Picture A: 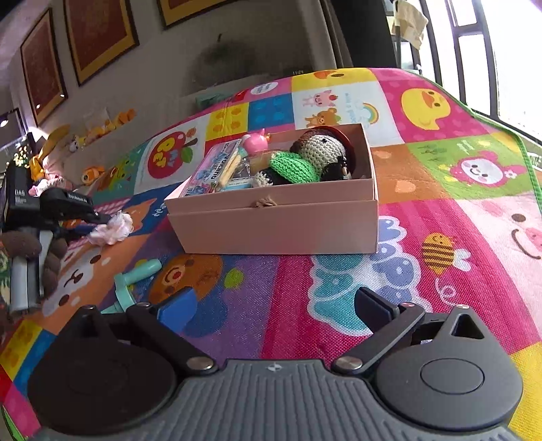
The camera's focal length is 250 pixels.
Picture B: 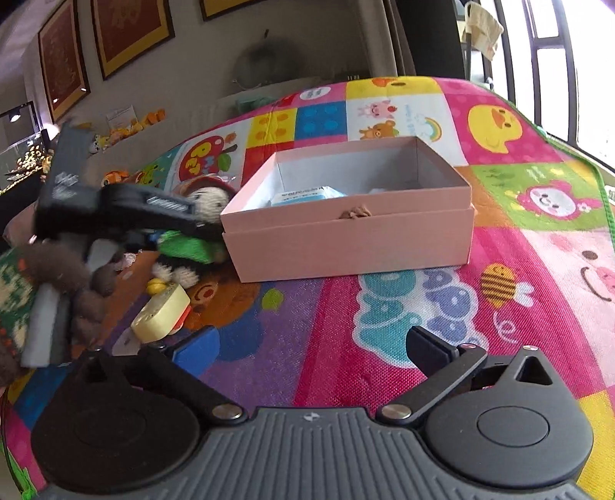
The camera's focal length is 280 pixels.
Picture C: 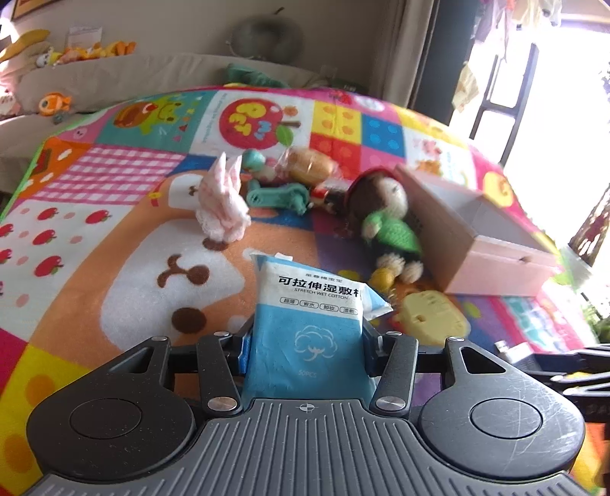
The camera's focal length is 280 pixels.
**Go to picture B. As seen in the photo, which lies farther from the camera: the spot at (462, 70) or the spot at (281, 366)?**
the spot at (462, 70)

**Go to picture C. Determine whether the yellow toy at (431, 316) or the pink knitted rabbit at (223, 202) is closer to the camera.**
the yellow toy

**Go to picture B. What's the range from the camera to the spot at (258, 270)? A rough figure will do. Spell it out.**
twenty-four centimetres

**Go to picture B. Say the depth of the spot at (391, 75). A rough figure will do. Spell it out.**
seventy-four centimetres

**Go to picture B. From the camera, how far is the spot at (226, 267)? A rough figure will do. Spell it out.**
twenty-eight centimetres

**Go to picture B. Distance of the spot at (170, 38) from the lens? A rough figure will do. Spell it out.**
one hundred fourteen centimetres

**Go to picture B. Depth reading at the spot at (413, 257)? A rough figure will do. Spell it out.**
twenty-one centimetres

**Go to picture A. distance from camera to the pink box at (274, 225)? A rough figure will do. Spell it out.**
twenty-one centimetres

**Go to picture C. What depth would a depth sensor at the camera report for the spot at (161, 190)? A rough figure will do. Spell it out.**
thirty centimetres

